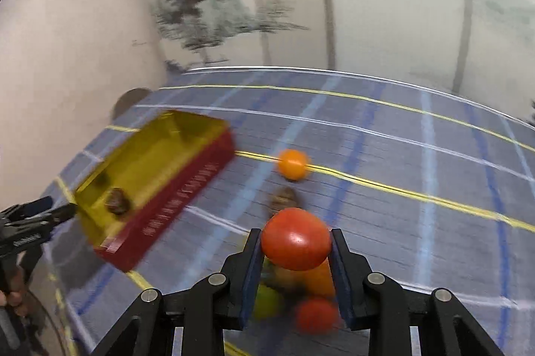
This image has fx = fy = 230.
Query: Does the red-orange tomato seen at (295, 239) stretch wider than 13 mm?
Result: yes
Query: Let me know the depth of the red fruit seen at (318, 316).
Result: 142 mm.
